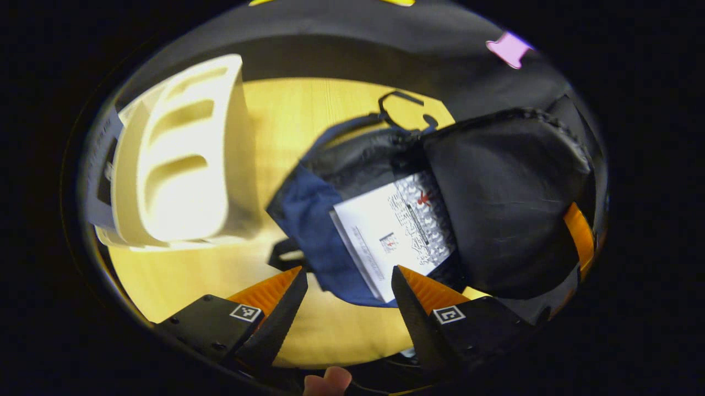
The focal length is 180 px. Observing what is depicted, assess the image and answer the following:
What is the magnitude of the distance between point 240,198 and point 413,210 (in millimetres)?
221

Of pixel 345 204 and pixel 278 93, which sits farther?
pixel 278 93

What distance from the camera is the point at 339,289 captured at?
207 millimetres

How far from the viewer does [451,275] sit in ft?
0.79

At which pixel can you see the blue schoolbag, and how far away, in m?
[308, 220], 0.217 m

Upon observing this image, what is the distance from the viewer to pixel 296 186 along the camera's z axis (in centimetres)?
22.0

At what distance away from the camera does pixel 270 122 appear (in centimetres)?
27.6

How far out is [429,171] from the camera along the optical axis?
26.2cm

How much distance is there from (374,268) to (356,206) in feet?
0.30

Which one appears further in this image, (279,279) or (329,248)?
(329,248)

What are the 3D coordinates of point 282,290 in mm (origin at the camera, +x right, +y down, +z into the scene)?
(-48, 70, 99)

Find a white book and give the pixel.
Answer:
(391, 231)

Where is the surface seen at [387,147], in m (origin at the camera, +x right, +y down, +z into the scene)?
(0.050, -0.085, 0.231)

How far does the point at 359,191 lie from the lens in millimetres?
243

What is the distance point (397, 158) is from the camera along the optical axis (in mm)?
247

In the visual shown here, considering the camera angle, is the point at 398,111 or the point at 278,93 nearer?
the point at 278,93

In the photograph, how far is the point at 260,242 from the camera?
220 mm

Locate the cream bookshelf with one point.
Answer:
(176,159)

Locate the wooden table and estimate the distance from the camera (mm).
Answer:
[325, 120], 310 mm

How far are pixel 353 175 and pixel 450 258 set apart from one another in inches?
8.77

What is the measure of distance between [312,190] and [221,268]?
0.644 ft
